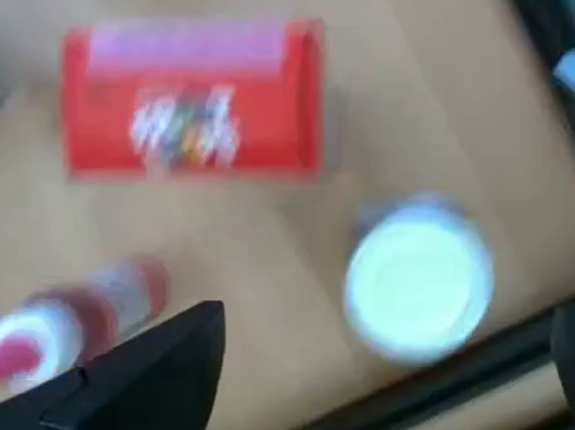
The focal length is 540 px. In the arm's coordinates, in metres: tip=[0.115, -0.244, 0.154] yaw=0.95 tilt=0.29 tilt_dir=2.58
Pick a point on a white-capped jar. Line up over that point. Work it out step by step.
White-capped jar: at (417, 279)
Going straight down, the gripper lands at: (374, 283)
Error right in the picture ≈ 0.012 m
Error up in the picture ≈ 0.002 m
Picture right, in the arm's axes = (cos(yaw), sin(yaw)) = (cos(0.95), sin(0.95)) = (0.582, 0.813)
Picture up, in the arm's axes = (-sin(yaw), cos(yaw)) = (-0.813, 0.582)
Move = error right × picture right + error up × picture up = 0.012 × (0.582, 0.813) + 0.002 × (-0.813, 0.582) = (0.005, 0.011) m
Goal = tip + move = (0.115, -0.244) + (0.005, 0.011) = (0.120, -0.233) m
Length of the move = √(0.005² + 0.011²) = 0.012 m
Lined up already (within 0.02 m)? 0.012 < 0.02, so yes
